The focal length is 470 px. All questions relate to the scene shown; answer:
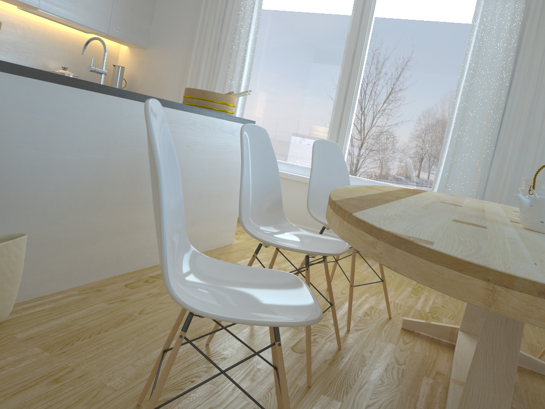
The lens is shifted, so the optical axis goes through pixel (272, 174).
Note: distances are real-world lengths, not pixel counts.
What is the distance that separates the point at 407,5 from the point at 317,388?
352cm

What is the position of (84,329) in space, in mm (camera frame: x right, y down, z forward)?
(-726, 597, 1818)

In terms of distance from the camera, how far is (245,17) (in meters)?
4.64

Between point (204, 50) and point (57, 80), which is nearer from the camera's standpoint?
point (57, 80)

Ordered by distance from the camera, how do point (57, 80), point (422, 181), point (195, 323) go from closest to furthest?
point (57, 80) → point (195, 323) → point (422, 181)

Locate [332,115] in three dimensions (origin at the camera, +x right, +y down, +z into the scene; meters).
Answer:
(0.57, -0.55, 4.44)

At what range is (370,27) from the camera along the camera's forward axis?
169 inches

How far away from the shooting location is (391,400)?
1.72m

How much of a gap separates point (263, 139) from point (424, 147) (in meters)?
2.44

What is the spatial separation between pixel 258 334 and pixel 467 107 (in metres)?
2.69

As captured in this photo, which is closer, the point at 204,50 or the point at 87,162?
the point at 87,162

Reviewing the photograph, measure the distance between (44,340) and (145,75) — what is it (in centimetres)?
398

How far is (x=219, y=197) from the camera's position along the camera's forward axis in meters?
3.27

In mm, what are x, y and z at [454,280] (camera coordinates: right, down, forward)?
(301, 176, 780)

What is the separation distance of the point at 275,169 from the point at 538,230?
3.57 feet

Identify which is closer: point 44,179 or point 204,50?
point 44,179

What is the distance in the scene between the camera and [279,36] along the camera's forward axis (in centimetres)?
468

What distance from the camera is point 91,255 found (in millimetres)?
2267

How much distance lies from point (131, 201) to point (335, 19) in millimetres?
2888

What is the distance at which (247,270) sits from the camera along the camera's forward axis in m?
1.38

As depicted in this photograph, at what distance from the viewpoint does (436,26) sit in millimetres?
4077

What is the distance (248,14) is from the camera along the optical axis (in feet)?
15.3

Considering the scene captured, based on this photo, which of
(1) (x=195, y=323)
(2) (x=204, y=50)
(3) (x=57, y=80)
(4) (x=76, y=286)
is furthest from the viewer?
(2) (x=204, y=50)
